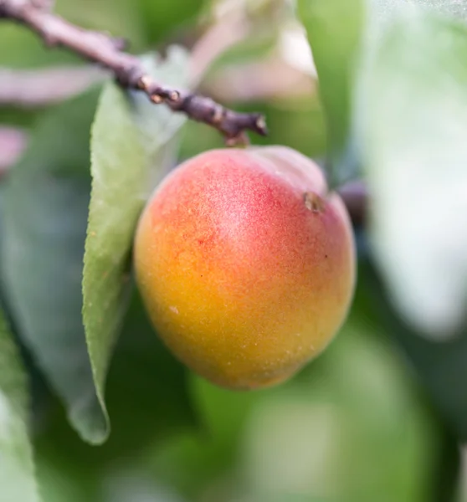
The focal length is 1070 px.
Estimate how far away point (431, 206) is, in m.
0.159
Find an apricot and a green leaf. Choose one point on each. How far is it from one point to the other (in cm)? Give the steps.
Apricot: pixel (245, 263), depth ≈ 20.1 cm
Green leaf: pixel (123, 200), depth ≈ 21.7 cm
Gap in the image plane ≈ 2.8 cm
Depth gap = 21.7 − 20.1 = 1.6 cm
Straight-line distance = √(gap in the image plane² + depth gap²) = √(2.8² + 1.6²) = 3.2 cm
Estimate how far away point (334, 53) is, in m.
0.202
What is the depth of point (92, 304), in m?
0.207
